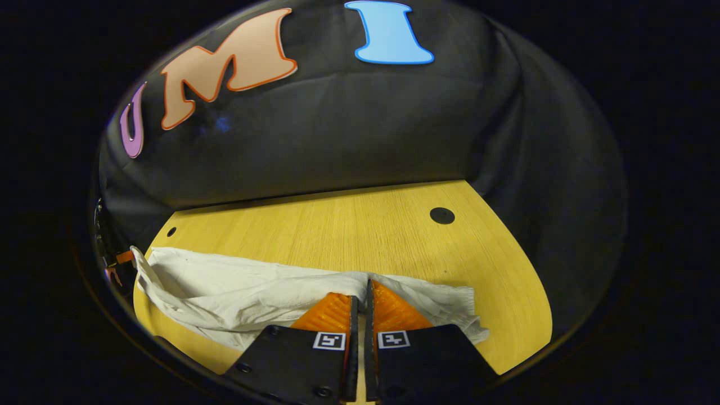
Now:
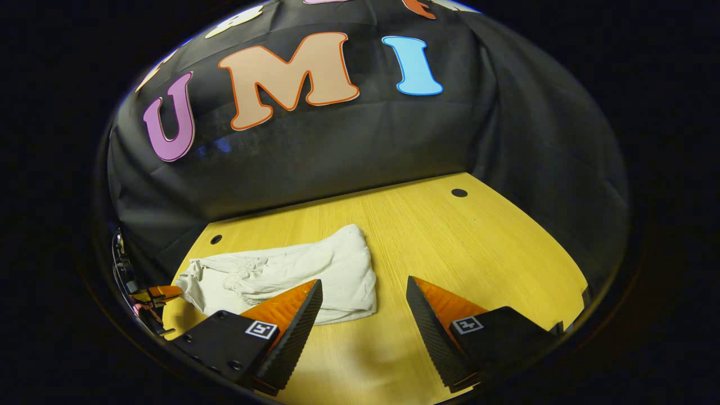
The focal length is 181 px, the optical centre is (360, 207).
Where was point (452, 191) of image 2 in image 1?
[432, 211]
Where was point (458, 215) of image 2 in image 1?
[422, 257]
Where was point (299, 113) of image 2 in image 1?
[223, 103]
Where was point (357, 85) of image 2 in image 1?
[295, 59]
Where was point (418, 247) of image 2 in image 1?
hidden
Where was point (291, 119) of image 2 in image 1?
[215, 111]
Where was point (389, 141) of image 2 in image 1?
[339, 130]
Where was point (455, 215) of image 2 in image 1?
[417, 257]
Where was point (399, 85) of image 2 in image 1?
[360, 51]
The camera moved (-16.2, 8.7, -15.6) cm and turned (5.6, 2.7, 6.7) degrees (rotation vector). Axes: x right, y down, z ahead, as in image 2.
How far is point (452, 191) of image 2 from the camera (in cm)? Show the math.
Match in image 1: (432, 211)
Lens distortion: too large to triangulate
Depth ≈ 54.3 cm
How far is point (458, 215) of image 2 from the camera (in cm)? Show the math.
Match in image 1: (422, 257)
Lens distortion: too large to triangulate
Depth ≈ 43.9 cm
